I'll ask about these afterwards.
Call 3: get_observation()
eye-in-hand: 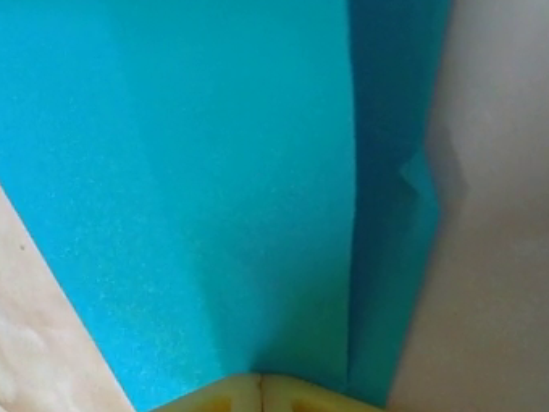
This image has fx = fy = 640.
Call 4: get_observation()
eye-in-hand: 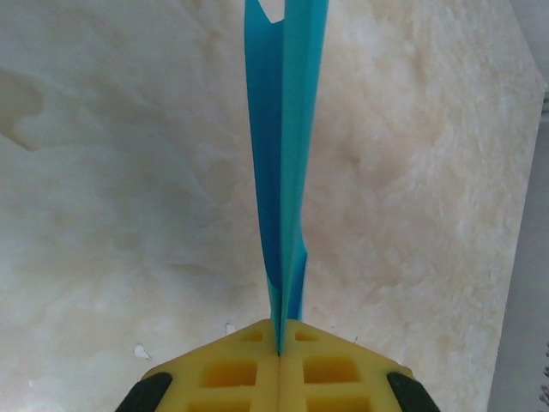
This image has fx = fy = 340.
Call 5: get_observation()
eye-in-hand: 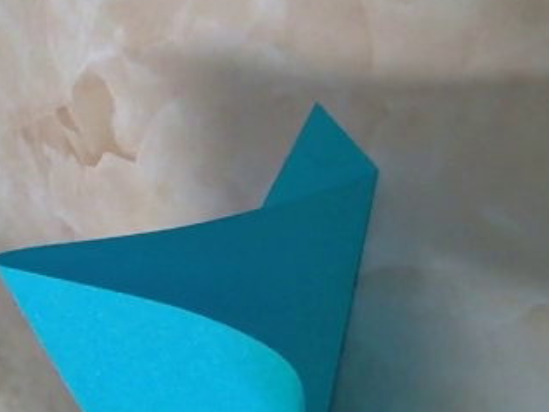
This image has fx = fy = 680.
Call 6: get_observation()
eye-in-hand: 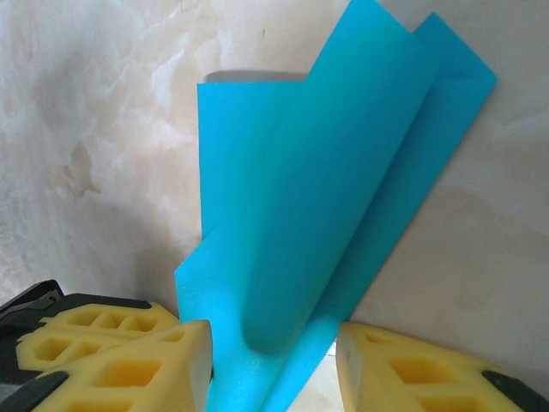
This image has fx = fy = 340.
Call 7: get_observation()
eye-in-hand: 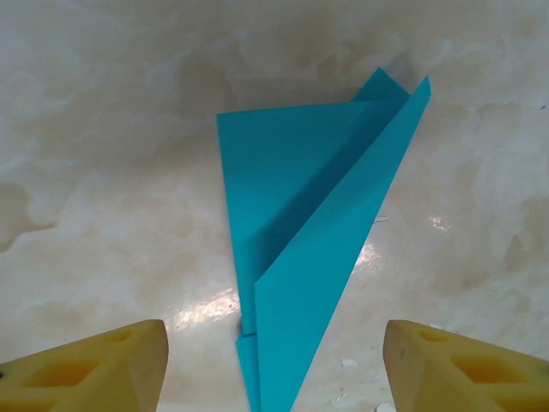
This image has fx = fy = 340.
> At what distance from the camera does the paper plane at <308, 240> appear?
13.8 centimeters
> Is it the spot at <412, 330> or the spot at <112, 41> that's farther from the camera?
the spot at <112, 41>
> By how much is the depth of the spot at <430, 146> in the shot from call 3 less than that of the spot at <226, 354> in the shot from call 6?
3.8 centimeters
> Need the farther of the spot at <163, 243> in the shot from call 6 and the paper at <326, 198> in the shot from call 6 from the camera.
the spot at <163, 243> in the shot from call 6
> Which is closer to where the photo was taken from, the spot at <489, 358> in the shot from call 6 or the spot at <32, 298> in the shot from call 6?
the spot at <489, 358> in the shot from call 6
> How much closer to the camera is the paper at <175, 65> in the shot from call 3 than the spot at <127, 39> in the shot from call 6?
5.0 centimeters
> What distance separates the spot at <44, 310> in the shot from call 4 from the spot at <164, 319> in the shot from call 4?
5.4 centimeters
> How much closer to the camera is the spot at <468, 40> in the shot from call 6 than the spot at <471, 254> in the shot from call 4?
33.8 centimeters
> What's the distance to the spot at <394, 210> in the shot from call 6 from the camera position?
7.2 centimeters
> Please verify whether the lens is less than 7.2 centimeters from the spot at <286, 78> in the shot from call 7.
no
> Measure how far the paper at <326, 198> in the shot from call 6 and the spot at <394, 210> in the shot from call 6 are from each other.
1.5 centimeters
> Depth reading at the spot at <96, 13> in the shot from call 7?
12.3 centimeters
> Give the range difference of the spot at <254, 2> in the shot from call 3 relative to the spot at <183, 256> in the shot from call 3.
-2.1 centimeters
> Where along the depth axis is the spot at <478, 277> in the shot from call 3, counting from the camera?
7.2 centimeters
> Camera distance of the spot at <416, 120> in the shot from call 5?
11.5 centimeters
